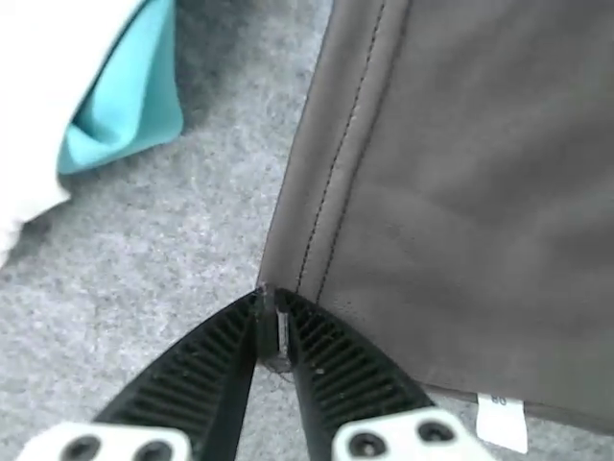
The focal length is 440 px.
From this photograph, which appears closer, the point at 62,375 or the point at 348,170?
the point at 348,170

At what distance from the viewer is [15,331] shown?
140 millimetres

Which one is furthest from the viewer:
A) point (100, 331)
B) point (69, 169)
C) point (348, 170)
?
point (100, 331)

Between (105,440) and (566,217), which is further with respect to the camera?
(566,217)

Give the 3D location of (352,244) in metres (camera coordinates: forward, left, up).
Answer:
(0.126, -0.016, -0.005)

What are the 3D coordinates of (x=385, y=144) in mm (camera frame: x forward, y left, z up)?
(119, -24, 22)

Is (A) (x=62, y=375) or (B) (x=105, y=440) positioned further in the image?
(A) (x=62, y=375)

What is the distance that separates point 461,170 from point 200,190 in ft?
0.242

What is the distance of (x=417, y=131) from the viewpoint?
0.118 metres

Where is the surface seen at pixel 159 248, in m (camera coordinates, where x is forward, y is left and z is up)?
(0.132, 0.042, -0.006)

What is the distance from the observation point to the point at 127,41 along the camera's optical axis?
0.089m

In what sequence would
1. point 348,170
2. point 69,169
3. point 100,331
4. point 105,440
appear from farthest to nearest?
point 100,331 > point 348,170 > point 69,169 > point 105,440

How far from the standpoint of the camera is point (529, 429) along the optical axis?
5.86 inches

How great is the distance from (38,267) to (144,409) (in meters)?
0.076

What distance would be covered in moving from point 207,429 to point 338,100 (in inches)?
3.27

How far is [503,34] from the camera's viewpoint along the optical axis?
115 mm

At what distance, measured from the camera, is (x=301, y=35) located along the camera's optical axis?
0.379 feet

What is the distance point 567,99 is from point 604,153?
19 mm

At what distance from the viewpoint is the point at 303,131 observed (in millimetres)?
118

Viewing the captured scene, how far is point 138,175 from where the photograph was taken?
0.126 m

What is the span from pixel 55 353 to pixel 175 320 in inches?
1.63

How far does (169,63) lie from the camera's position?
0.097 m

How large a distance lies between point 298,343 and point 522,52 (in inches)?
3.77
